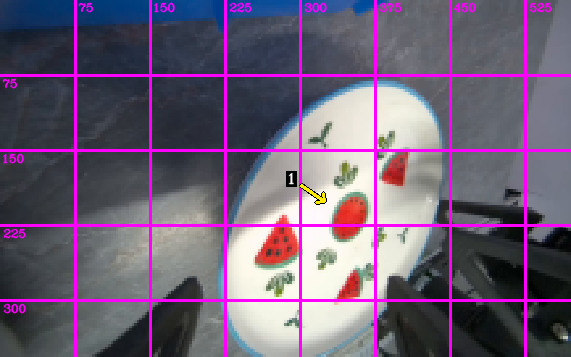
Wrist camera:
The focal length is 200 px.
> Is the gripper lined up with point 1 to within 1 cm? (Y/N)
N
